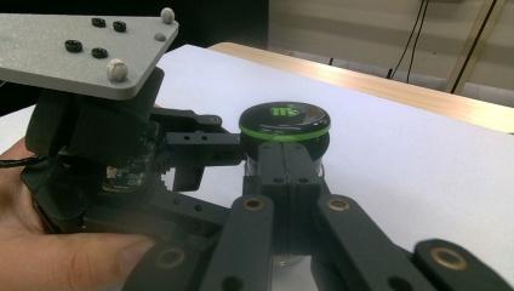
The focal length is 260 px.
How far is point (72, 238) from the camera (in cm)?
10.1
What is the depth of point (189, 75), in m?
0.43
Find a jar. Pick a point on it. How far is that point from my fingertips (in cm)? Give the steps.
Where the fingertips would meet: at (277, 160), depth ≈ 11.2 cm
Jar: at (285, 124), depth ≈ 11.2 cm
Ahead = object depth − fingertip depth = 11.2 − 11.2 = 0.0 cm
Right of the fingertips ≈ 0.3 cm
Down from the fingertips ≈ -1.5 cm
Straight-line distance = √(ahead² + right² + down²) = √(0.0² + 0.3² + (-1.5)²) = 1.5 cm
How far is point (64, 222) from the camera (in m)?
0.10
